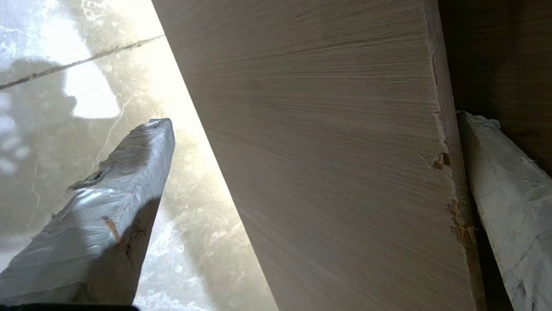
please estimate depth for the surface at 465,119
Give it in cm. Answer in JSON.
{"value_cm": 10.6}
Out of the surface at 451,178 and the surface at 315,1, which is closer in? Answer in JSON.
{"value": "surface at 451,178"}
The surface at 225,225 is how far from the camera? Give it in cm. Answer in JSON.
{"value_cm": 61.4}
